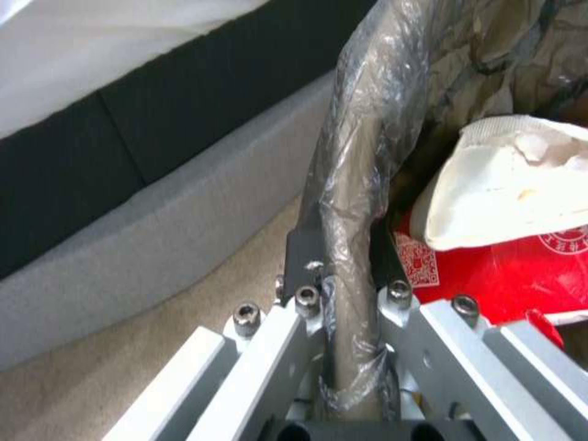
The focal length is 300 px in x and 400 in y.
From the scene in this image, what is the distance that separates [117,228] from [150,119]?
0.129 metres

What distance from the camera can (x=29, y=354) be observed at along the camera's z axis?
446 millimetres

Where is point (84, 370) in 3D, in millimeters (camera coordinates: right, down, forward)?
(-324, 174, 454)

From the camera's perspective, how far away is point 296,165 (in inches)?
22.72

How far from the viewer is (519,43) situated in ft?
0.529

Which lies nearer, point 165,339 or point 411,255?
point 411,255

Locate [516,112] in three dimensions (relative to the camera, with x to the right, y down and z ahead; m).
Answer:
(0.143, -0.052, 0.189)

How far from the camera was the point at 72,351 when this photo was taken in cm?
47.1

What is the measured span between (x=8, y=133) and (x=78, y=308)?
0.724 ft

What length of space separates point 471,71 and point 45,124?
0.397m

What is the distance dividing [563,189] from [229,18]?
35.7cm

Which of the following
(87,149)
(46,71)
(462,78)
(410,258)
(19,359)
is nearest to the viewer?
(462,78)

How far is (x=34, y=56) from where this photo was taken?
0.908 feet

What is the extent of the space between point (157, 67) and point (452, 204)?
1.116 feet

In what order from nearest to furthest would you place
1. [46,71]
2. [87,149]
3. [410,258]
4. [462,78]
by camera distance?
[462,78] → [410,258] → [46,71] → [87,149]

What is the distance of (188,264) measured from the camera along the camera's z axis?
51.4 centimetres

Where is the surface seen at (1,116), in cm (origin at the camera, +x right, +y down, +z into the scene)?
(-29.0, -7.8, 29.2)

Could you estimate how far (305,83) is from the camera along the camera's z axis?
0.507 meters

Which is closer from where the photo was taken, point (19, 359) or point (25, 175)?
point (25, 175)

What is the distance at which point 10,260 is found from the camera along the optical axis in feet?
1.200

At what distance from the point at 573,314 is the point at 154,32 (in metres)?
0.403

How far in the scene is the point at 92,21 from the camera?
0.908ft

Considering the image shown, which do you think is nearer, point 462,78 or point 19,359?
point 462,78
